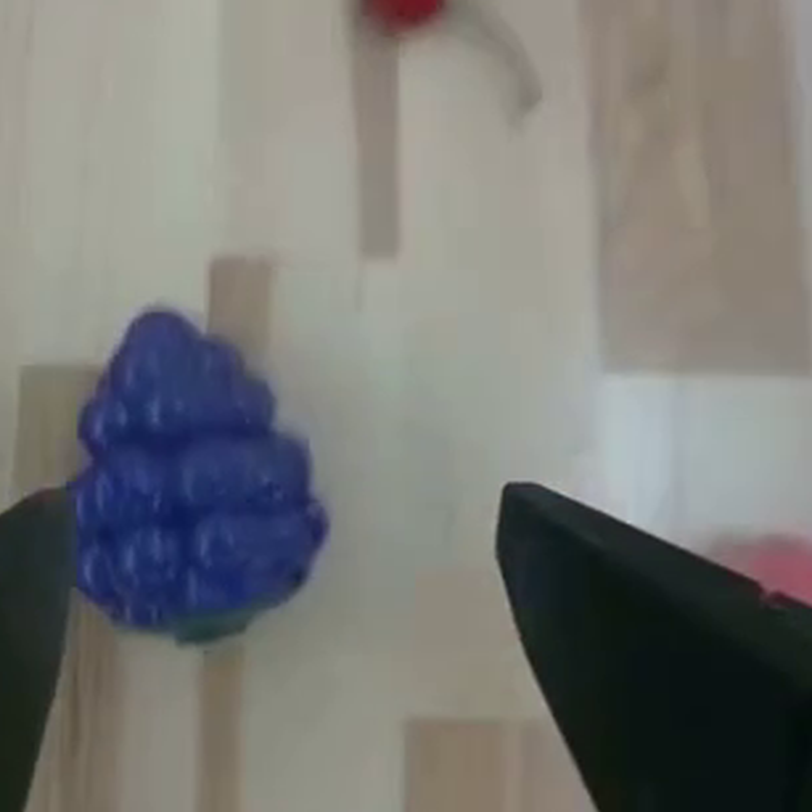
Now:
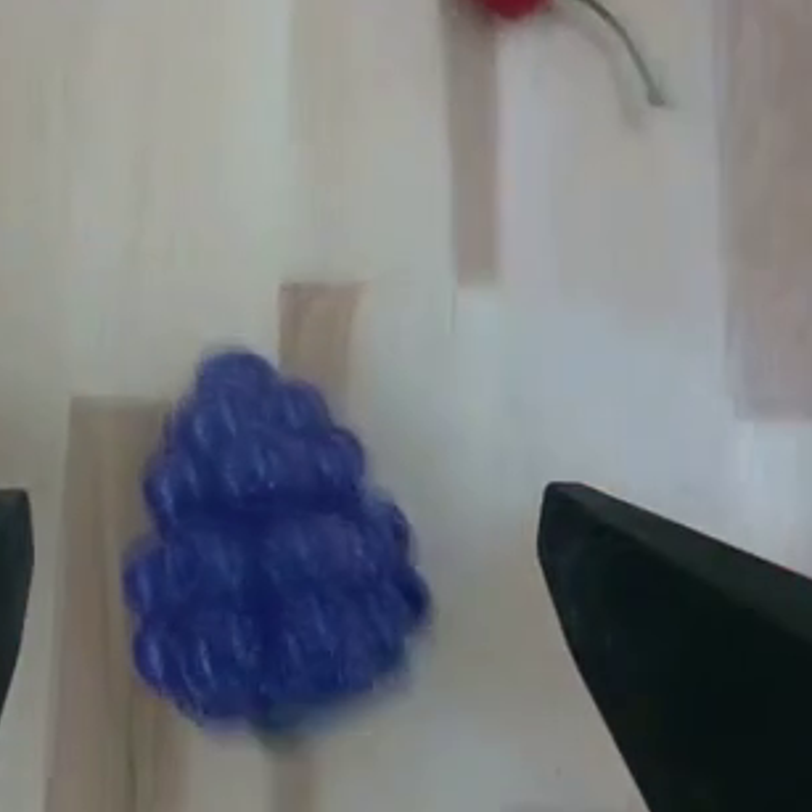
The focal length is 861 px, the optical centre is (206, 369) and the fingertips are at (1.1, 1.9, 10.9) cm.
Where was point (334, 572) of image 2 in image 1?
[244, 496]
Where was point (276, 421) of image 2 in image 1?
[195, 367]
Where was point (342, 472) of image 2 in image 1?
[253, 410]
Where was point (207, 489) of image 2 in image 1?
[133, 422]
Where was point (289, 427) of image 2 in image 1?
[206, 370]
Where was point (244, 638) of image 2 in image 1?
[165, 554]
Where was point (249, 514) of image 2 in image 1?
[170, 444]
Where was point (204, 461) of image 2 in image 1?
[133, 400]
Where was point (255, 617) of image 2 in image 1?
[174, 536]
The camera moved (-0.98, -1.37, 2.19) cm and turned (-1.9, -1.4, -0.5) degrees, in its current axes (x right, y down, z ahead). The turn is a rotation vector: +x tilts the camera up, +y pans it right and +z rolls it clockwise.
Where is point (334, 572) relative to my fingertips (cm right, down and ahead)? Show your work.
Match in image 1: (244, 496)
Lens distortion: small
Without the rotation = (244, 496) rotated by (1.9, 1.4, 0.5) degrees = (264, 468)
Disparity in y = 468 - 572 = -104 px
Pixels from centre = 468 - 369 = 99 px
Depth = (focal length * move down - pixels from centre * move ahead) / disparity = (861 * (-1.37) - 99 * 2.19) / (-104) = (-1179.57 - 216.81) / (-104) = -1396.38 / (-104) = 13.4 cm
Right of the camera = (x - centre x) * depth / focal length = (334 - 206) * 13.4 / 861 = 2.0 cm
Down from the camera = (y - centre y) * depth / focal length = (572 - 369) * 13.4 / 861 = 3.2 cm
From the fingertips = (right, down, depth) - fingertips = (2.0, 3.2, 13.4) - (1.1, 1.9, 10.9) = (0.9, 1.3, 2.5) cm
Between the fingers? no
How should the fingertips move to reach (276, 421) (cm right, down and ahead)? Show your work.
Match in image 1: (195, 367)
Lens distortion: small
Without the rotation = (195, 367) rotated by (1.9, 1.4, 0.5) degrees = (216, 338)
Disparity in y = 338 - 421 = -83 px
Pixels from centre = 338 - 369 = -31 px
Depth = (focal length * move down - pixels from centre * move ahead) / disparity = (861 * (-1.37) - (-31) * 2.19) / (-83) = (-1179.57 - (-67.89)) / (-83) = -1111.68 / (-83) = 13.4 cm
Right of the camera = (x - centre x) * depth / focal length = (276 - 206) * 13.4 / 861 = 1.1 cm
Down from the camera = (y - centre y) * depth / focal length = (421 - 369) * 13.4 / 861 = 0.8 cm
From the fingertips = (right, down, depth) - fingertips = (1.1, 0.8, 13.4) - (1.1, 1.9, 10.9) = (0.0, -1.1, 2.5) cm
Between the fingers? no
